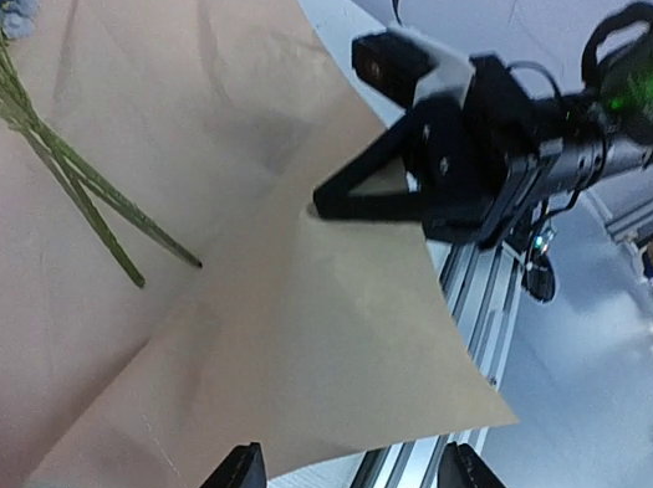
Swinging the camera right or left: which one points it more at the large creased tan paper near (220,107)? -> left
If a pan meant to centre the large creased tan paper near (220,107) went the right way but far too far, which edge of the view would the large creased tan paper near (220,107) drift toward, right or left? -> right
